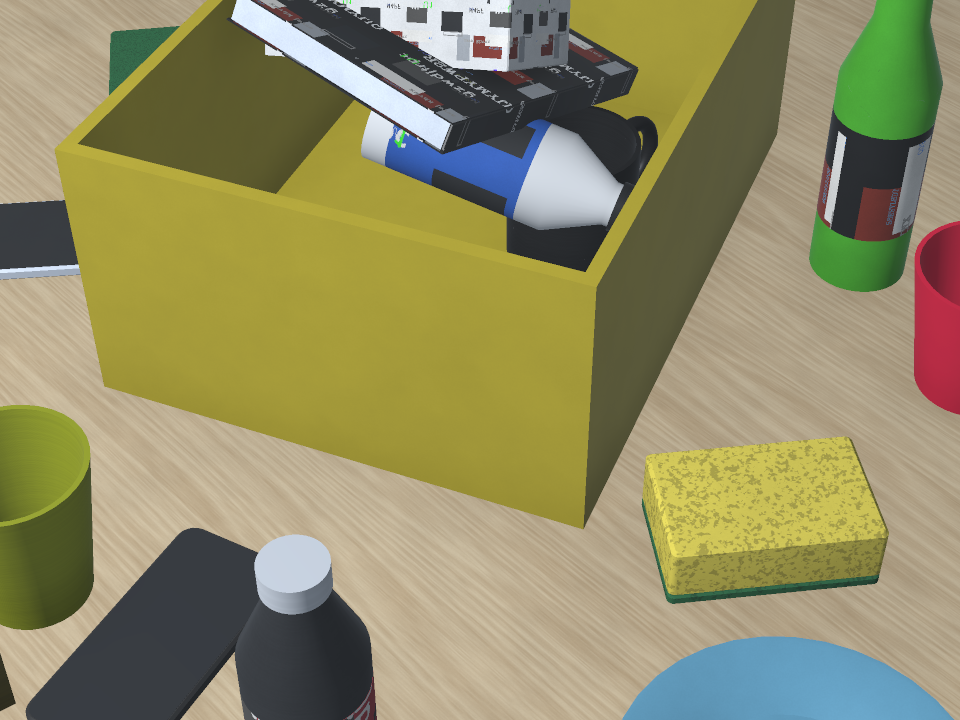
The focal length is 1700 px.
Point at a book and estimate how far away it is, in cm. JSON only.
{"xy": [427, 81], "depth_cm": 91.5}
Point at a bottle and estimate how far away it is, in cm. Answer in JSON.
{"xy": [303, 641], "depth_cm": 67.2}
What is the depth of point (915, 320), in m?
0.971
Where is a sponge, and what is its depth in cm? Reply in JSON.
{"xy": [762, 519], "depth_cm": 86.8}
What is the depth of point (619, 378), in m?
0.904
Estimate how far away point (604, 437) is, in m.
0.906
